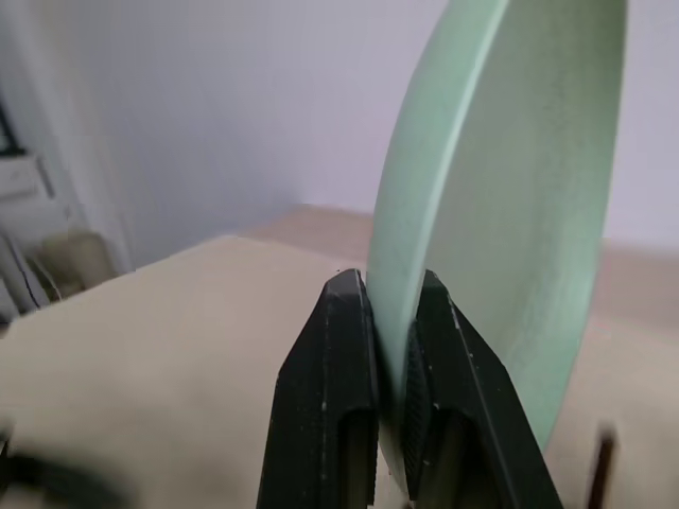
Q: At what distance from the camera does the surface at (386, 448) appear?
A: about 0.073 m
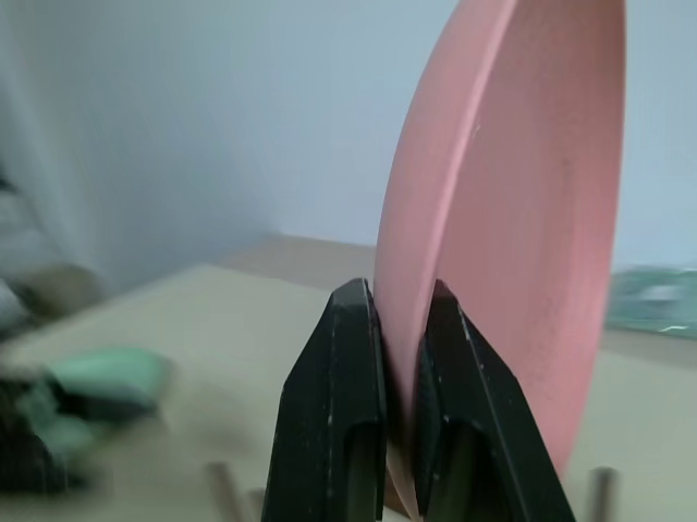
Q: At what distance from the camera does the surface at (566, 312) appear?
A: about 0.200 m
